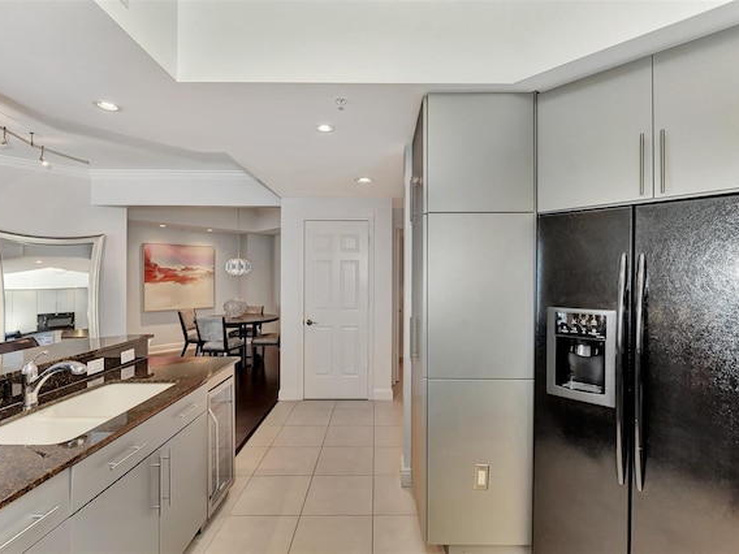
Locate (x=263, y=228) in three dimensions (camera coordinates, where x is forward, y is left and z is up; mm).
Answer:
(7543, 2180, 1006)

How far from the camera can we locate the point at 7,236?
12.0 ft

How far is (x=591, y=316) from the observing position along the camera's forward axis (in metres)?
1.59

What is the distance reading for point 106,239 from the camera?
4.35m

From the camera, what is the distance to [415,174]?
90.2 inches

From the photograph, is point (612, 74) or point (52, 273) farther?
point (52, 273)

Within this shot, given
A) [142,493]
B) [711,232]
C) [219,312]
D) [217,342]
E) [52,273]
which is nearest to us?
[711,232]

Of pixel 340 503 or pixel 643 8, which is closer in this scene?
pixel 643 8

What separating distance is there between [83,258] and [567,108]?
4.92 m

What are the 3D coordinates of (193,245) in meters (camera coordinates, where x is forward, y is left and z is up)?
(7.41, 3.55, 0.64)

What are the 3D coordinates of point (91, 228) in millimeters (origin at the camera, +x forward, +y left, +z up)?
(4284, 3210, 565)

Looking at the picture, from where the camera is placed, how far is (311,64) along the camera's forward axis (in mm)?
1760

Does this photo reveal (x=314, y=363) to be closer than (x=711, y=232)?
No

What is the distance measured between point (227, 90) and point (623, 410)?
92.6 inches

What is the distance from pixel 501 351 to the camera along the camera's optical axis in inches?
72.3

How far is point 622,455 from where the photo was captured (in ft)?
4.87

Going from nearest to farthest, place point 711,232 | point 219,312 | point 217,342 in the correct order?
point 711,232, point 217,342, point 219,312

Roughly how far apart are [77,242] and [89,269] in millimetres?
322

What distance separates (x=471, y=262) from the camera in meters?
1.85

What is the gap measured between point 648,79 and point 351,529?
272 centimetres

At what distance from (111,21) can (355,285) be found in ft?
10.8

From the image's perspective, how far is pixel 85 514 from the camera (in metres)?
1.25

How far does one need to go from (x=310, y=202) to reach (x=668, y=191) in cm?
359
